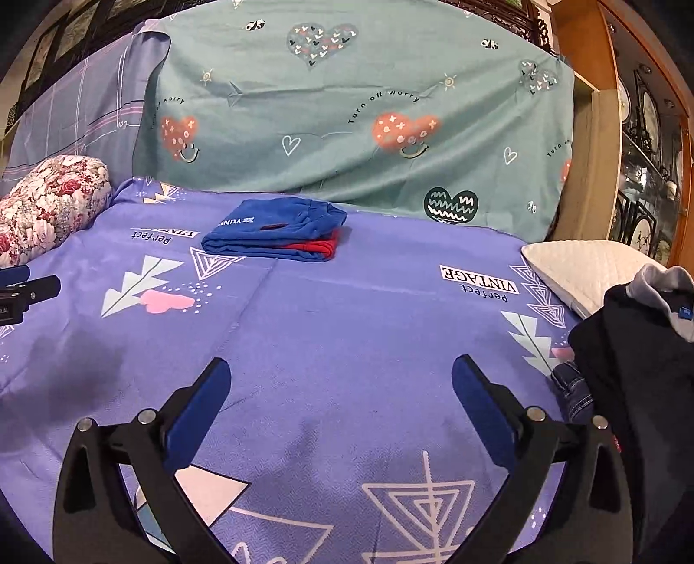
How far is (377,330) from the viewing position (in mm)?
310

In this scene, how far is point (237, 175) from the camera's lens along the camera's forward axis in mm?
605

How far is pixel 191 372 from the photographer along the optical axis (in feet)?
0.699

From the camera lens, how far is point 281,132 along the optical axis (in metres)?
0.547

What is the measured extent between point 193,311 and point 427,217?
0.567 m

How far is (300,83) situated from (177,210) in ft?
1.352

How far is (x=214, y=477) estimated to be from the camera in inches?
5.14

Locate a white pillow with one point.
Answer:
(586, 269)

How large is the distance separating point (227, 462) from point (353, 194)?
0.578 metres

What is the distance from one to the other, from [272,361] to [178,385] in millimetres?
96

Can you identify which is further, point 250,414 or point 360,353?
point 360,353

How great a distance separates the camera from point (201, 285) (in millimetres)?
341

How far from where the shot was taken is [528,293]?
43.5cm

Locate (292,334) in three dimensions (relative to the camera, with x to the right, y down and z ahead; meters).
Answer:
(-0.056, 0.057, 0.286)

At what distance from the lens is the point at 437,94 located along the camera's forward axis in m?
0.487

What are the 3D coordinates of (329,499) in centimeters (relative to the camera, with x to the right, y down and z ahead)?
(-0.9, 14.2, 13.2)

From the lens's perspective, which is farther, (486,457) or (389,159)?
(389,159)

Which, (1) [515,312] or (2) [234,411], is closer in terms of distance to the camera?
(2) [234,411]
